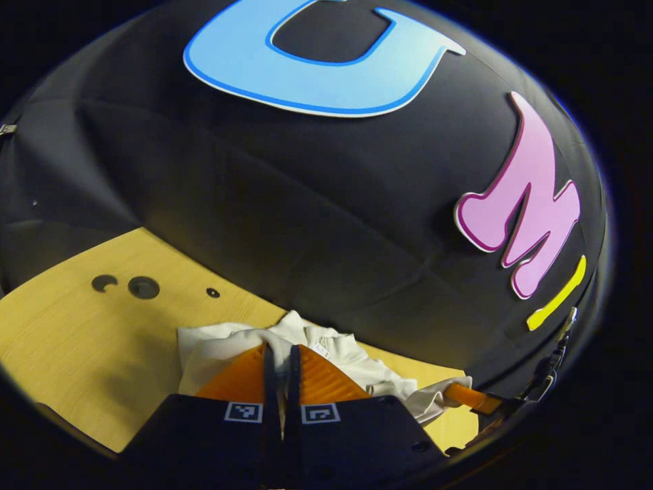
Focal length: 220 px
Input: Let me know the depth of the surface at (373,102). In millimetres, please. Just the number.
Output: 168
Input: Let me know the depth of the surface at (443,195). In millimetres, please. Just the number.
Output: 215
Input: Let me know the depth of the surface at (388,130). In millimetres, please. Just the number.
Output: 183
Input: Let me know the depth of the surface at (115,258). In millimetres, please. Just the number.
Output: 241
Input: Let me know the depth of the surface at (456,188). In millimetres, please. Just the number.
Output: 206
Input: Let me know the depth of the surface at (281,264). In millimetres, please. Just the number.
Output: 323
